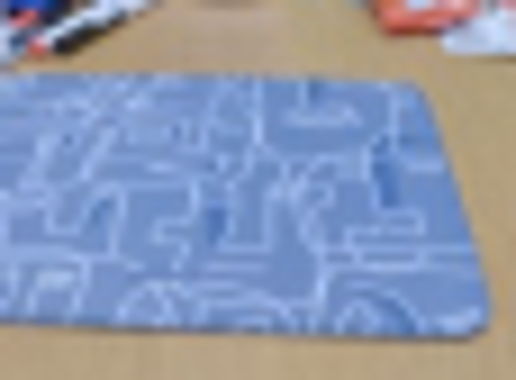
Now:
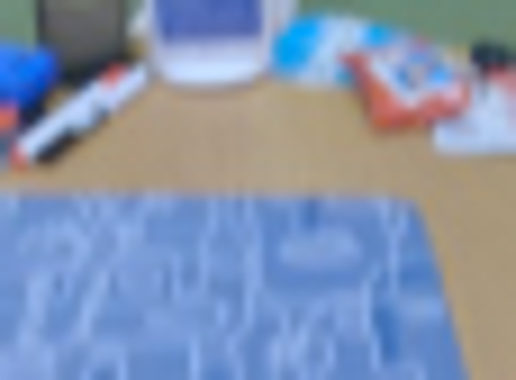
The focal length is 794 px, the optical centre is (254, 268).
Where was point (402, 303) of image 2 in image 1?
[403, 159]
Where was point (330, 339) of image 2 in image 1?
[330, 184]
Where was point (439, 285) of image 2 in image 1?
[440, 147]
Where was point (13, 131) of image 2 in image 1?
[33, 27]
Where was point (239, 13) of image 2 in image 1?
out of view
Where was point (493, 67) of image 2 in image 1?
out of view
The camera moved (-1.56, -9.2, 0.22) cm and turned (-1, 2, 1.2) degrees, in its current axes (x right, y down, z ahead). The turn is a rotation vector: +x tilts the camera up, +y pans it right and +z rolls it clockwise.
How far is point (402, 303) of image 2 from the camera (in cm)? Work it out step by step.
Match in image 1: (403, 159)
Lens distortion: small
With the camera's turn undone = (403, 159) rotated by (1, -2, -1.2) degrees = (372, 143)
Shift in y = 143 - 303 = -160 px
Pixels from centre = 143 - 268 = -125 px
Depth = (focal length × move down - pixels from centre × move ahead) / shift = (794 × (-9.2) - (-125) × 0.22) / (-160) = (-7304.8 - (-27.5)) / (-160) = -7277.3 / (-160) = 45.5 cm
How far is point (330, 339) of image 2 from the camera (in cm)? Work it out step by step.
Match in image 1: (330, 184)
Lens distortion: small
With the camera's turn undone = (330, 184) rotated by (1, -2, -1.2) degrees = (300, 169)
Shift in y = 169 - 339 = -170 px
Pixels from centre = 169 - 268 = -99 px
Depth = (focal length × move down - pixels from centre × move ahead) / shift = (794 × (-9.2) - (-99) × 0.22) / (-170) = (-7304.8 - (-21.78)) / (-170) = -7283.02 / (-170) = 42.8 cm
